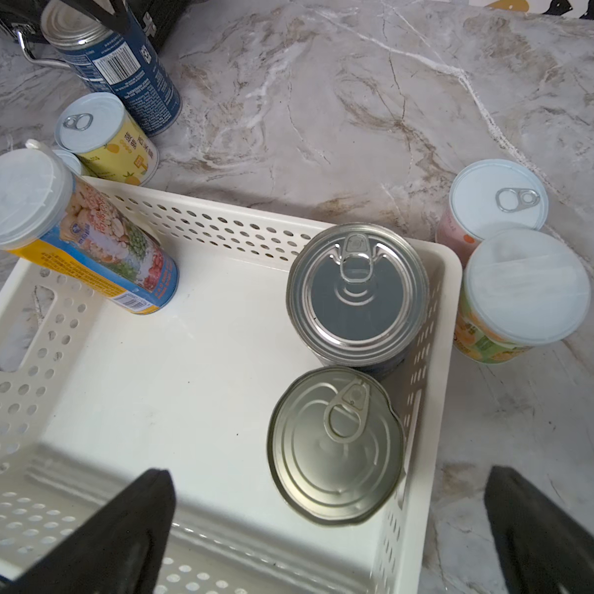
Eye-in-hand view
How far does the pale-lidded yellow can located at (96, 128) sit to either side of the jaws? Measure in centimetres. 24.2 centimetres left
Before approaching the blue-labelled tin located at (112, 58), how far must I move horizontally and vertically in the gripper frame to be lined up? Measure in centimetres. 22.0 centimetres left; 13.6 centimetres up
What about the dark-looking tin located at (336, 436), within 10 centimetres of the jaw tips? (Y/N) Y
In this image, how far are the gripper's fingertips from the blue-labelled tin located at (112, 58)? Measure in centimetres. 41.7 centimetres
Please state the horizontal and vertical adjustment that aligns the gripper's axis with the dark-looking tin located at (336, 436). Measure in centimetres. 0.2 centimetres right; 5.4 centimetres down
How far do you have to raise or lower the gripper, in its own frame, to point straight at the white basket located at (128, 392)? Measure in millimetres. 124 millimetres down
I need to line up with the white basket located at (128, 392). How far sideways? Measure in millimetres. 188 millimetres left
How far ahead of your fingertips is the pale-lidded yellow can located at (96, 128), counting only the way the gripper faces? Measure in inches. 12.2 inches
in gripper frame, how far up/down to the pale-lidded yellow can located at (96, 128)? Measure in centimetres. 7.7 centimetres up
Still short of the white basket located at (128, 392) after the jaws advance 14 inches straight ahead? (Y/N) N
